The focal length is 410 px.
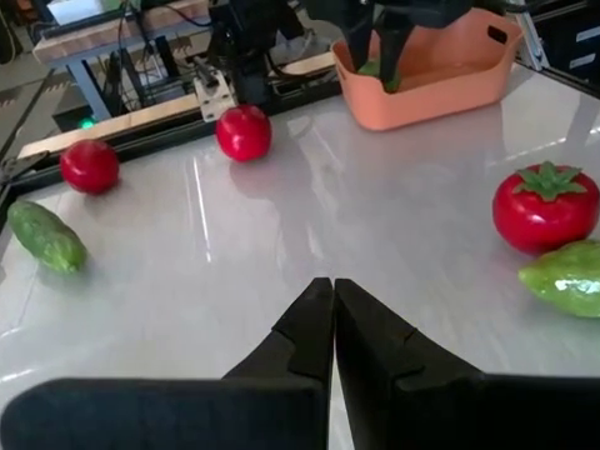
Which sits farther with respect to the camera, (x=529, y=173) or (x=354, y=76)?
(x=354, y=76)

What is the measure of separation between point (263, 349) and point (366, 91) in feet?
1.37

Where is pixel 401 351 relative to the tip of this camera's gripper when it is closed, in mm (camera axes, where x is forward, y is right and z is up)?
(-44, 7, -1)

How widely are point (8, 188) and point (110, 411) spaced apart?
63.8 cm

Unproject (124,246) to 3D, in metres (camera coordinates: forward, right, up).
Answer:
(0.424, -0.185, -0.023)

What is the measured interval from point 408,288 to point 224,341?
148 mm

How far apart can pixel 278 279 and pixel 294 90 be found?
34.7 centimetres

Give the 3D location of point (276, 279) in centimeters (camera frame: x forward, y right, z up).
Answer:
(34.8, -2.0, -4.7)

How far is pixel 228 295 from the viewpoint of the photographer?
34.5 centimetres

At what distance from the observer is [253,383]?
35mm

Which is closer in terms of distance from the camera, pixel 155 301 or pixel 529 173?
pixel 529 173

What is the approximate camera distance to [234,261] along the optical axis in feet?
1.23

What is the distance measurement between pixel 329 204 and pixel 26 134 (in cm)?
329.0

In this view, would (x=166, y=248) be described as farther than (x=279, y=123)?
No

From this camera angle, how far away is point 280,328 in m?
0.07

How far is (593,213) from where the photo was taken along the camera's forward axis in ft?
0.90

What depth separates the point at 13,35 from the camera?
14.435ft

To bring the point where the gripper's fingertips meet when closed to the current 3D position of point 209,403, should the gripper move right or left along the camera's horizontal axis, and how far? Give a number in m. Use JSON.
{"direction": "left", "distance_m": 0.018}

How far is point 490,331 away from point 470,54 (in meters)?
0.40

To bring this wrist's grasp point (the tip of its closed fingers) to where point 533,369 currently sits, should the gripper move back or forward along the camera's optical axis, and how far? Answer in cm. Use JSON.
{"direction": "forward", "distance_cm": 14.0}

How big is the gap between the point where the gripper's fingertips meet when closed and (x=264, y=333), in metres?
0.21

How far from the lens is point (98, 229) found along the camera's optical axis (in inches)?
18.02

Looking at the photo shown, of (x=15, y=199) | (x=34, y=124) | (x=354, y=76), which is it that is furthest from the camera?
(x=34, y=124)

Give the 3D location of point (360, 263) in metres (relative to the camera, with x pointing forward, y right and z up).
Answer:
(0.344, 0.051, -0.032)

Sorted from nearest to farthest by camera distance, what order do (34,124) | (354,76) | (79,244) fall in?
(79,244) → (354,76) → (34,124)

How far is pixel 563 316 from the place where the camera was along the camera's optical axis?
0.27 m

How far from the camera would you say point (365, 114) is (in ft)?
1.53
